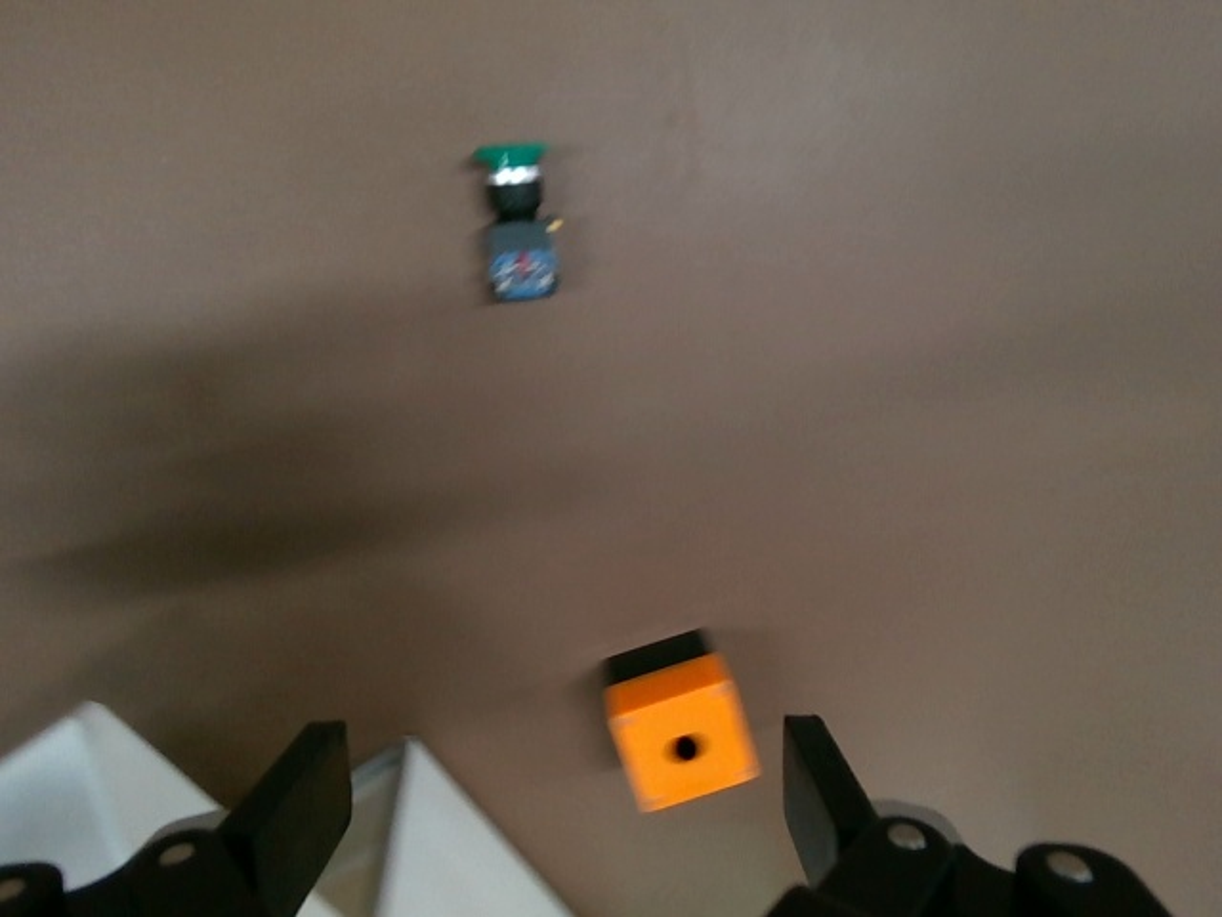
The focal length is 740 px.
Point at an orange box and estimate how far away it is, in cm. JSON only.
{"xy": [676, 721], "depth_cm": 44.8}
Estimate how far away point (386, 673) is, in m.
0.487
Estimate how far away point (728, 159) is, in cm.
41.2
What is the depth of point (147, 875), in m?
0.099
